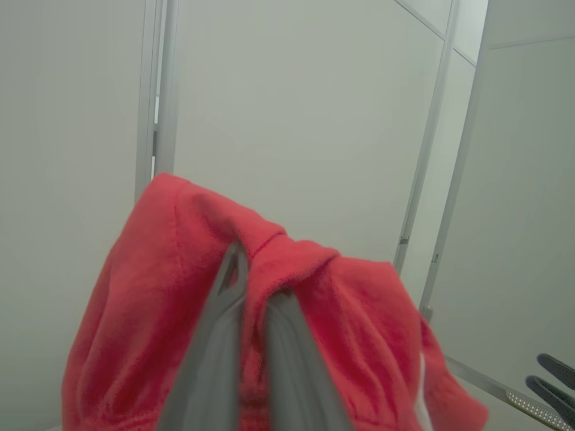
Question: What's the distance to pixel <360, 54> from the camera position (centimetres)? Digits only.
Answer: 88.4

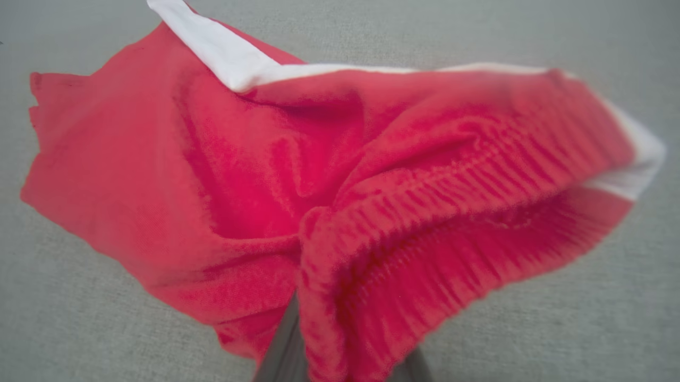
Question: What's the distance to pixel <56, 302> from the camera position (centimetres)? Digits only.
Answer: 13.6

